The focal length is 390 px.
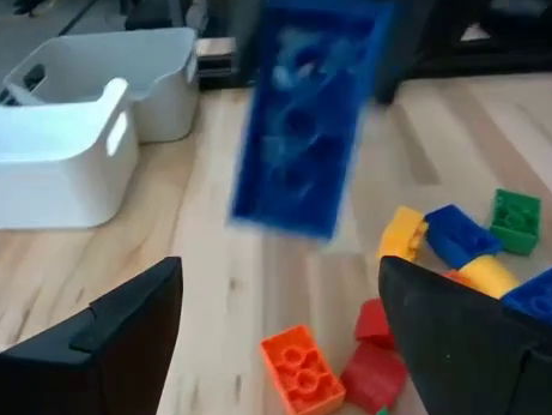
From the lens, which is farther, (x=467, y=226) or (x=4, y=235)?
(x=4, y=235)

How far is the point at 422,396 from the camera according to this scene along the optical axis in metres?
0.09

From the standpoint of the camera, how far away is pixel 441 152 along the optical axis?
408mm

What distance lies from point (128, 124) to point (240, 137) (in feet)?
0.41

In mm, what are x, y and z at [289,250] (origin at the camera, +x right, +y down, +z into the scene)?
(10, 34, 317)

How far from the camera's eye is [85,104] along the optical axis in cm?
38.8

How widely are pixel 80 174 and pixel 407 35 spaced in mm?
272

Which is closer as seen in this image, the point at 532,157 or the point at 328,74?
the point at 328,74

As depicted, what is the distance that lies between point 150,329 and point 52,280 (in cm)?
27.0

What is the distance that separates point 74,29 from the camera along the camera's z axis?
125.09 inches

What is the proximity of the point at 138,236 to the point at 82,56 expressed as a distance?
0.978 feet

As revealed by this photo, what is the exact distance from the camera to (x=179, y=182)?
1.257 ft

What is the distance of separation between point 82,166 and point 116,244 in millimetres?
73

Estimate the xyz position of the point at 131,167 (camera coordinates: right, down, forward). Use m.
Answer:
(-0.145, -0.040, 0.377)

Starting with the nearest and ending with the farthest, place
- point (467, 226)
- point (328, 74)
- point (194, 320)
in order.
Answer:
1. point (328, 74)
2. point (194, 320)
3. point (467, 226)

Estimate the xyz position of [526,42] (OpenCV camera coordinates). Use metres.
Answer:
(0.329, -0.218, 0.537)

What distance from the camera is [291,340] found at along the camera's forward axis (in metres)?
0.24

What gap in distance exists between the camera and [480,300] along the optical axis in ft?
0.26

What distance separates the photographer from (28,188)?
0.30 meters

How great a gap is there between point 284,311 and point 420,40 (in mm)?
212

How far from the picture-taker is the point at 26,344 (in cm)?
5.8

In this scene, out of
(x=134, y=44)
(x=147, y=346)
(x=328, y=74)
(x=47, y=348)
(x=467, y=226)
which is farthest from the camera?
(x=134, y=44)
